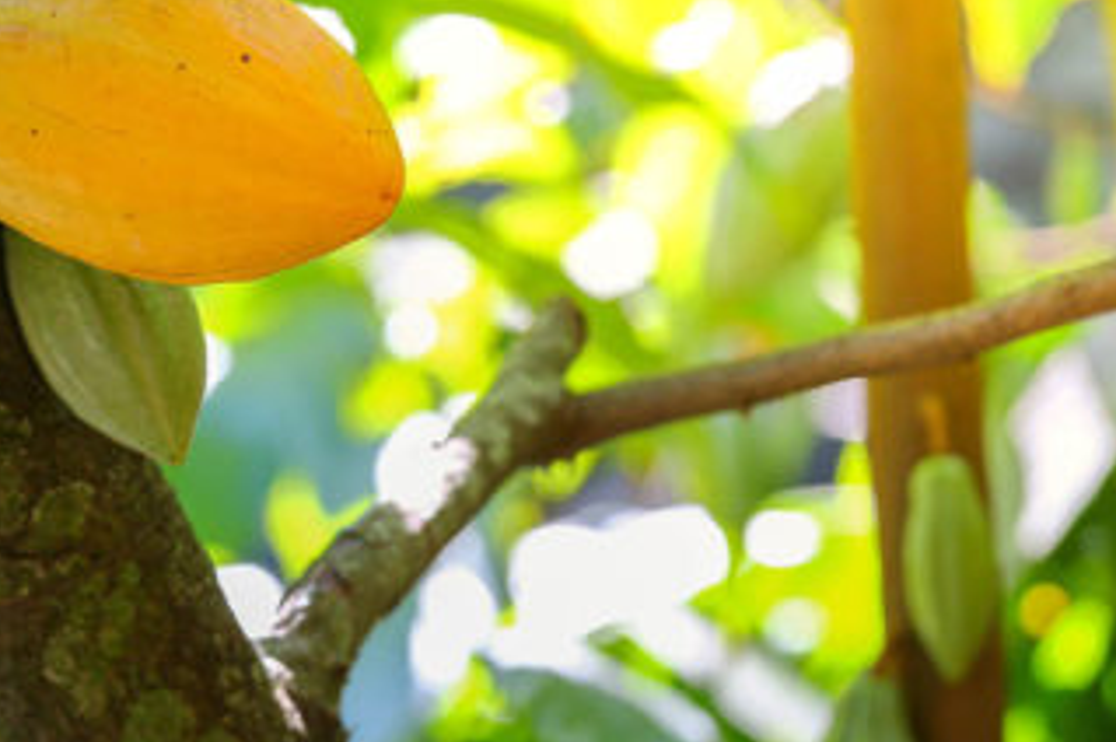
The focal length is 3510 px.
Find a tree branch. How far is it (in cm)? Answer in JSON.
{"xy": [421, 526], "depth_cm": 138.0}
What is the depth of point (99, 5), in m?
1.118
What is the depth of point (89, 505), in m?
1.212
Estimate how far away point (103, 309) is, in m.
1.166
